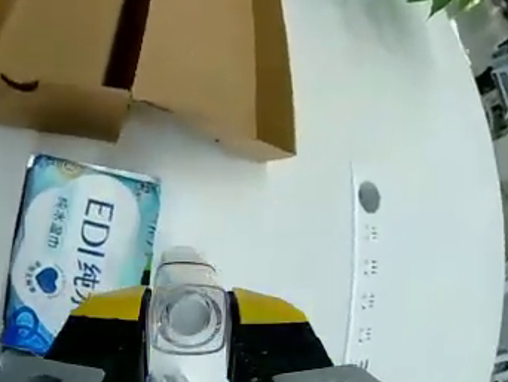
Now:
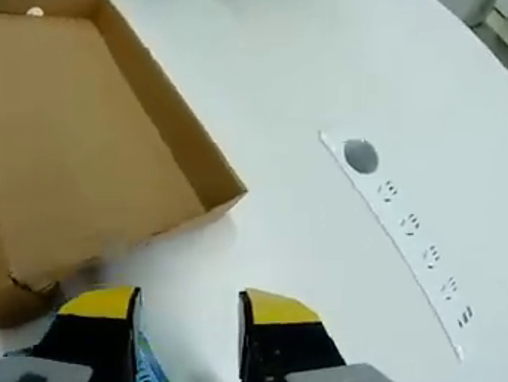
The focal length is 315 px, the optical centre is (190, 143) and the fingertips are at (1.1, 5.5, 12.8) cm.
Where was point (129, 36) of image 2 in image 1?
[276, 4]
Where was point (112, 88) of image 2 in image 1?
[242, 27]
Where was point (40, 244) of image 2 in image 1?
[159, 86]
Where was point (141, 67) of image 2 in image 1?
[271, 31]
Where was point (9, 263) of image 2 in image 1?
[131, 83]
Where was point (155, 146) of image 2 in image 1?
[248, 84]
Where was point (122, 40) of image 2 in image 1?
[268, 3]
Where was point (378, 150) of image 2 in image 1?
[381, 202]
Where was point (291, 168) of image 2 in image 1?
[322, 168]
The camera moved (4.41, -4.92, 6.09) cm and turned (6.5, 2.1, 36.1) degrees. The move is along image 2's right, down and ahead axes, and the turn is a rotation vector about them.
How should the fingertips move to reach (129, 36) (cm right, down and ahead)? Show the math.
Match in image 1: (276, 4)
Lens distortion: noticeable, but triangulation still works here
With the camera's turn undone = (276, 4) rotated by (-6.5, -2.1, -36.1) degrees = (178, 24)
Parallax in x = 178 − 129 = 49 px
Pixels from centre = 178 − 190 = -12 px
Depth = (focal length × move right − pixels from centre × move ahead) ÷ parallax = (315 × 4.41 − (-12) × 6.09) ÷ 49 = (1389.15 − (-73.08)) ÷ 49 = 1462.23 ÷ 49 = 29.8 cm
Right of the camera ≈ -6.1 cm
Down from the camera ≈ -10.8 cm
Offset = (right, down, depth) − fingertips = (-6.1, -10.8, 29.8) − (1.1, 5.5, 12.8) = (-7.2, -16.3, 17.0) cm
Between the fingers? no
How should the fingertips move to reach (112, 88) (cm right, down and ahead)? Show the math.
Match in image 1: (242, 27)
Lens distortion: small
With the camera's turn undone = (242, 27) rotated by (-6.5, -2.1, -36.1) degrees = (165, 60)
Parallax in x = 165 − 112 = 53 px
Pixels from centre = 165 − 190 = -25 px
Depth = (focal length × move right − pixels from centre × move ahead) ÷ parallax = (315 × 4.41 − (-25) × 6.09) ÷ 53 = (1389.15 − (-152.25)) ÷ 53 = 1541.4 ÷ 53 = 29.1 cm
Right of the camera ≈ -7.5 cm
Down from the camera ≈ -5.3 cm
Offset = (right, down, depth) − fingertips = (-7.5, -5.3, 29.1) − (1.1, 5.5, 12.8) = (-8.6, -10.8, 16.3) cm
Between the fingers? no
